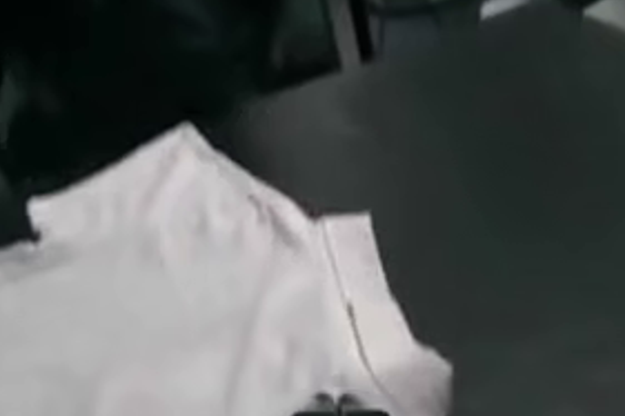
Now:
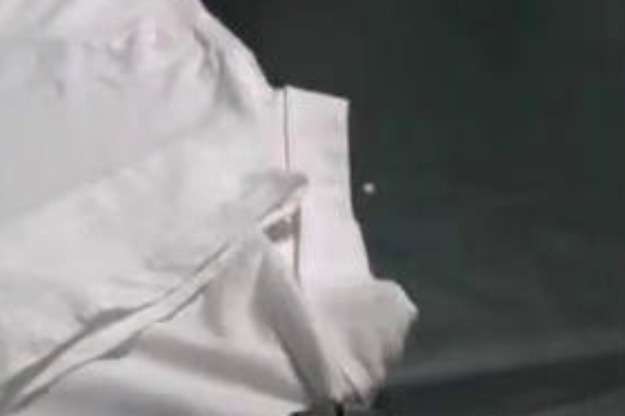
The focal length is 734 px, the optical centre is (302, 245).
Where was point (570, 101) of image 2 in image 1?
[582, 229]
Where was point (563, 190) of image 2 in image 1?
[598, 318]
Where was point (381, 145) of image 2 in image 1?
[426, 321]
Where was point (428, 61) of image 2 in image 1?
[447, 228]
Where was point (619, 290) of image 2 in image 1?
out of view
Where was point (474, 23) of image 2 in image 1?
[478, 179]
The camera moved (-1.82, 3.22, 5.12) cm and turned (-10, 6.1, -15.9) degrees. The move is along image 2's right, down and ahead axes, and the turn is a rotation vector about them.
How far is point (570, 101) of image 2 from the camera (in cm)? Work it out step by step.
In image 1: (582, 229)
Lens distortion: small
With the camera's turn undone = (582, 229) rotated by (10, -6.1, 15.9) degrees = (510, 169)
Disparity in y = 169 − 101 = 68 px
Pixels from centre = 169 − 245 = -76 px
Depth = (focal length × move down − pixels from centre × move ahead) ÷ disparity = (734 × 3.22 − (-76) × 5.12) ÷ 68 = (2363.48 − (-389.12)) ÷ 68 = 2752.6 ÷ 68 = 40.5 cm
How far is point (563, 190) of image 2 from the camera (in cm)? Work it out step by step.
In image 1: (598, 318)
Lens distortion: small
With the camera's turn undone = (598, 318) rotated by (10, -6.1, 15.9) degrees = (496, 255)
Disparity in x = 496 − 563 = -67 px
Pixels from centre = 496 − 302 = 194 px
Depth = (focal length × move right − pixels from centre × move ahead) ÷ disparity = (734 × (-1.82) − 194 × 5.12) ÷ (-67) = (-1335.88 − 993.28) ÷ (-67) = -2329.16 ÷ (-67) = 34.8 cm
